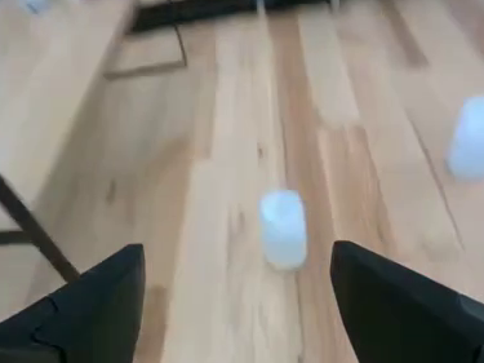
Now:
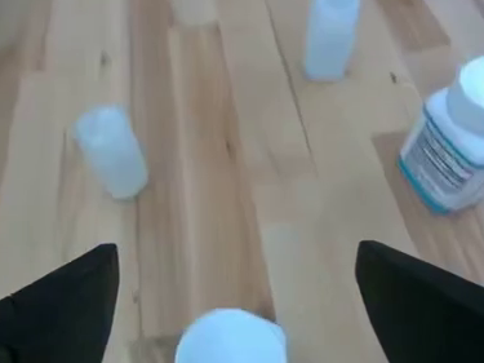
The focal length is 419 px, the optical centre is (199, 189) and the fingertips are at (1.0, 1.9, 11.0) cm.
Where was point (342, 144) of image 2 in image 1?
out of view
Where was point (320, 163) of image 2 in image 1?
[473, 254]
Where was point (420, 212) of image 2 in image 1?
out of view
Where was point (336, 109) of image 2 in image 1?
out of view
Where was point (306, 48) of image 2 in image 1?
[452, 149]
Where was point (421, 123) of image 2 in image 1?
out of view
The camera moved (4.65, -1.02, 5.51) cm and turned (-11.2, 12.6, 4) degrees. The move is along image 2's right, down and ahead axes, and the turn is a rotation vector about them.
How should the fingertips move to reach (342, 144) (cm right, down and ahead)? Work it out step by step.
Match in image 1: out of view, so can't triangulate
Depth ≈ 28.7 cm
Right of the camera = (x - centre x) * depth / focal length = (342 - 199) * 28.7 / 419 = 9.8 cm
Down from the camera = (y - centre y) * depth / focal length = (144 - 189) * 28.7 / 419 = -3.1 cm
Offset = (right, down, depth) - fingertips = (9.8, -3.1, 28.7) - (1.0, 1.9, 11.0) = (8.8, -5.0, 17.7) cm
Between the fingers? no
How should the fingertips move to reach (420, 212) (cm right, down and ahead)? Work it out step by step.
Match in image 1: out of view, so can't triangulate
Depth ≈ 25.4 cm
Right of the camera = (x - centre x) * depth / focal length = (420 - 199) * 25.4 / 419 = 13.4 cm
Down from the camera = (y - centre y) * depth / focal length = (212 - 189) * 25.4 / 419 = 1.4 cm
Offset = (right, down, depth) - fingertips = (13.4, 1.4, 25.4) - (1.0, 1.9, 11.0) = (12.4, -0.5, 14.4) cm
Between the fingers? no
